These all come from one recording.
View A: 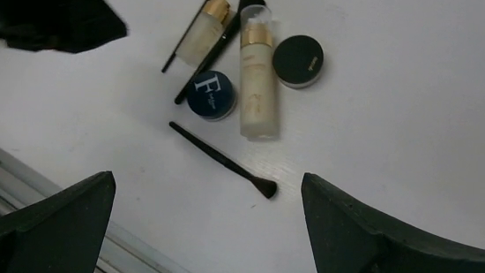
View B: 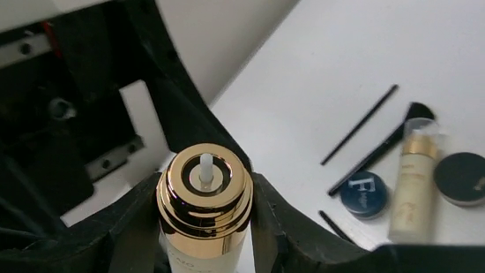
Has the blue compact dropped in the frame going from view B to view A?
no
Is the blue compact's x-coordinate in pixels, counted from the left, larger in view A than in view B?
no
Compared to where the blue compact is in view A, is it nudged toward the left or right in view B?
right
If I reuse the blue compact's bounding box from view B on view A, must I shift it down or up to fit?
up
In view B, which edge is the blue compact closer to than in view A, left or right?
right
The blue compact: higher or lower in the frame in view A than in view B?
higher
